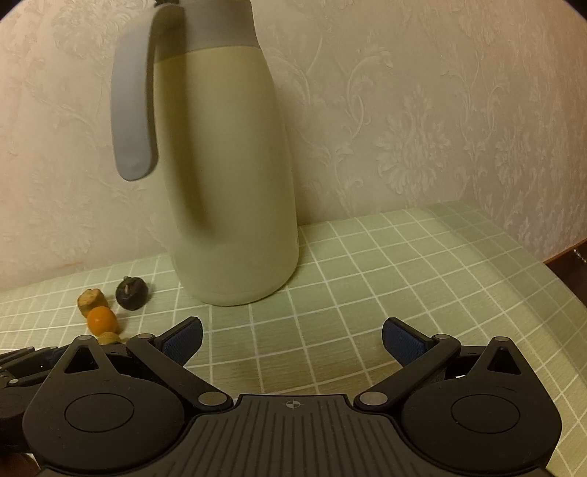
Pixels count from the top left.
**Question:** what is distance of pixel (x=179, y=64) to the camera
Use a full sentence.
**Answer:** The camera sees pixel (x=179, y=64) at a depth of 13.1 centimeters.

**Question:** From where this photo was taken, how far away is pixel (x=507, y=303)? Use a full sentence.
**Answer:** The estimated depth of pixel (x=507, y=303) from the camera is 20.5 centimeters.

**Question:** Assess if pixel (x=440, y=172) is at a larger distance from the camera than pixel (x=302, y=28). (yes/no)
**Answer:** Yes.

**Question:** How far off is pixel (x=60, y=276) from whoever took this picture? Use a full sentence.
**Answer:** The distance between the lens and pixel (x=60, y=276) is 32.8 centimeters.

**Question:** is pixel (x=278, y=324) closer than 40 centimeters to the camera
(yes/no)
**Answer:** Yes.

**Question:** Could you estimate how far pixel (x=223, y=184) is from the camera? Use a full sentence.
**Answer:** Pixel (x=223, y=184) appears at a camera distance of 17.6 centimeters.

